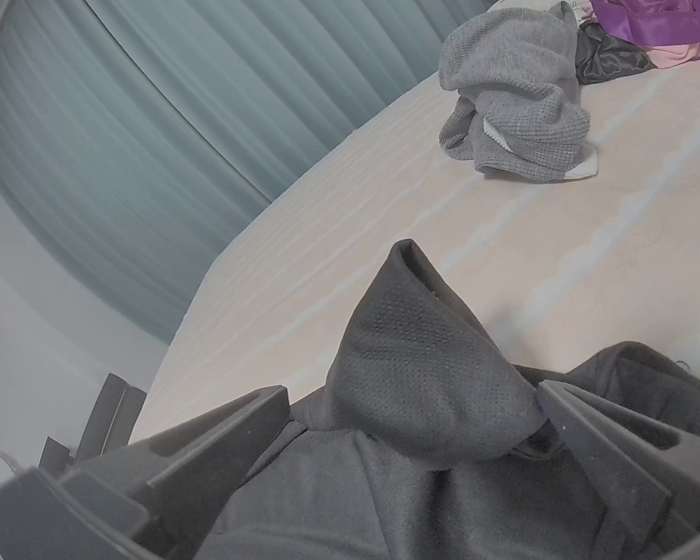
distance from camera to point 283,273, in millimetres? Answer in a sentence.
Point 283,273 is at a depth of 449 mm.

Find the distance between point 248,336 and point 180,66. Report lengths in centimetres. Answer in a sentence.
The distance of point 248,336 from point 180,66 is about 140.2 cm.

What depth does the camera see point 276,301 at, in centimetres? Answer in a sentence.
From the lens, point 276,301 is about 39.3 cm away.

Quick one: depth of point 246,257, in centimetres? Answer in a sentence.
From the viewpoint of this photo, point 246,257 is 76.0 cm away.

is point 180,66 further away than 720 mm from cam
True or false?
true

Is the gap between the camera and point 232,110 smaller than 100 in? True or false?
true

